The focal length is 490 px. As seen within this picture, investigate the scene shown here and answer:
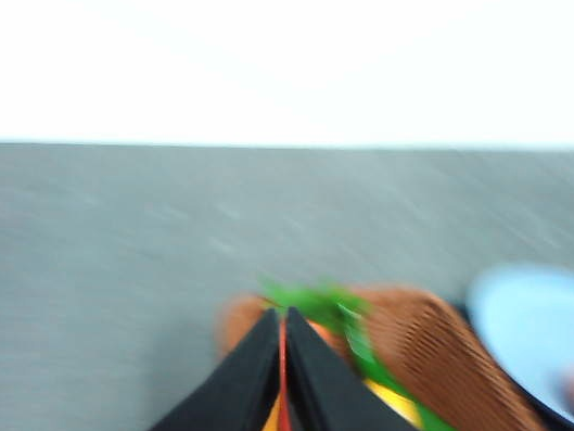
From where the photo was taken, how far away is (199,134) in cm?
78.0

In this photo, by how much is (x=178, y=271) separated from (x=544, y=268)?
423mm

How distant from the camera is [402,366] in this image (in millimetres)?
425

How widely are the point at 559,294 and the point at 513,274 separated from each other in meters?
0.05

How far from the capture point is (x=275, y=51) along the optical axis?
0.73 metres

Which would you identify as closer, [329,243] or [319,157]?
[329,243]

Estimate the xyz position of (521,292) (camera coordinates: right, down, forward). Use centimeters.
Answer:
(25.5, 8.4, 54.2)

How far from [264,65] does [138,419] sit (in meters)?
0.53

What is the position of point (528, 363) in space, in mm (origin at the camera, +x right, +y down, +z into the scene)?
(221, 135, 456)

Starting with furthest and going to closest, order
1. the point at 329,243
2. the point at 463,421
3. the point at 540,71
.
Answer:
the point at 540,71
the point at 329,243
the point at 463,421

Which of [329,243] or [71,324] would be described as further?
[329,243]

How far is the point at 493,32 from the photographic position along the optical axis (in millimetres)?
782

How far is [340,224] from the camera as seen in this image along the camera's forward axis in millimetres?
621

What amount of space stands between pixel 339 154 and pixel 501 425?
512 mm

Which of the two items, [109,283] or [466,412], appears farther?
[109,283]

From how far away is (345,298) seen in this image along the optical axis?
1.344ft

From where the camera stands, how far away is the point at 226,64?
0.72 metres

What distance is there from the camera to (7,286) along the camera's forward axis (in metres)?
0.47

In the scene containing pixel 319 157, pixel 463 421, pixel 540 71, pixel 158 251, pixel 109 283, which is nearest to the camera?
pixel 463 421

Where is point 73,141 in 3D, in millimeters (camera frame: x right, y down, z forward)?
(-314, -109, 725)

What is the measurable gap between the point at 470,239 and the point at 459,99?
12.56 inches

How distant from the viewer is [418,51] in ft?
2.54

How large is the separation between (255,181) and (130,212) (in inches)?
6.99
